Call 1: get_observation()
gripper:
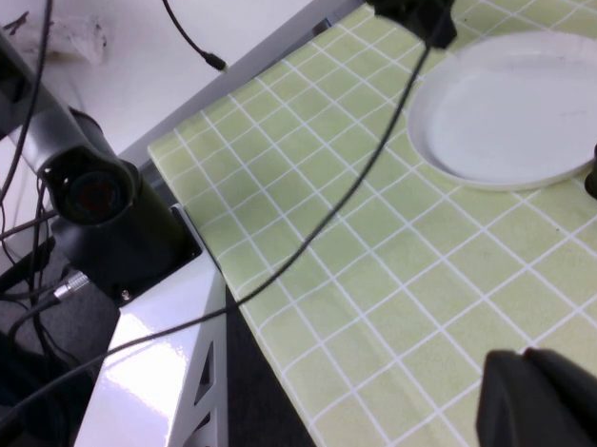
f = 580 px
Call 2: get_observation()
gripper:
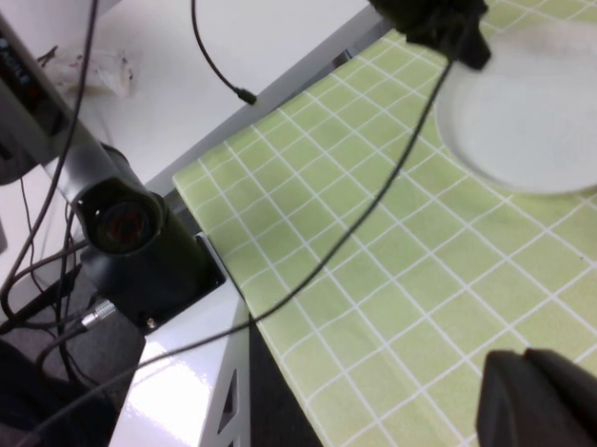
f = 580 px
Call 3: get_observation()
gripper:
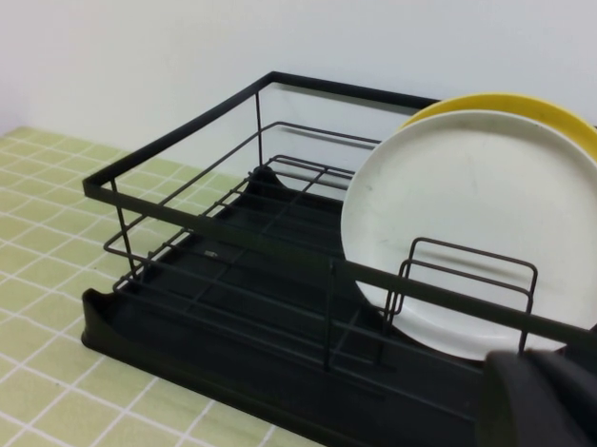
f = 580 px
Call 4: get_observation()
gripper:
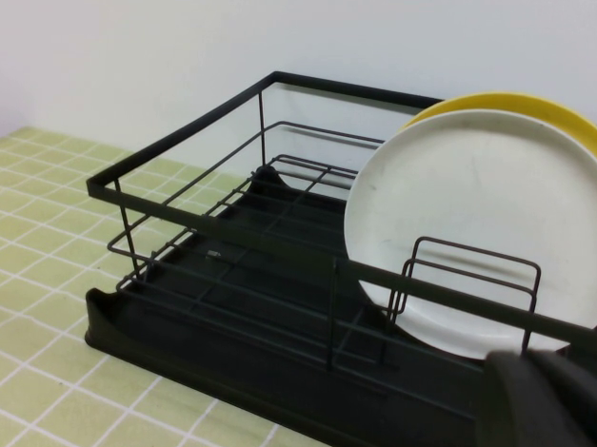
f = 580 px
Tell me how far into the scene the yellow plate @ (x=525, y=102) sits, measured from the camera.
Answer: 344 mm.
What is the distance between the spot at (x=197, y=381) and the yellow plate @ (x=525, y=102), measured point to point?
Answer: 271 mm.
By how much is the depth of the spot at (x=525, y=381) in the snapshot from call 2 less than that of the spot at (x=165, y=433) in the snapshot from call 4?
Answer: 260 mm.
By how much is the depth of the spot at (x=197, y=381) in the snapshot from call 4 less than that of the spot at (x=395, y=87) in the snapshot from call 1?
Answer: 202 mm.
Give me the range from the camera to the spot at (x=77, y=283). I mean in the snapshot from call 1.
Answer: 496 mm.
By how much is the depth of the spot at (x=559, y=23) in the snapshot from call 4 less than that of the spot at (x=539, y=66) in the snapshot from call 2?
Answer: 112 mm.
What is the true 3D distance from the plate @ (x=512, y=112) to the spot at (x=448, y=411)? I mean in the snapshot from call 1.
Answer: 274 mm.
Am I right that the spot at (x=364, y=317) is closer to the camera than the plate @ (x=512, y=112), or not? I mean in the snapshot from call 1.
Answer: Yes.
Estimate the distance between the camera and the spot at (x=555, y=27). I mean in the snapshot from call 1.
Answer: 552 mm.
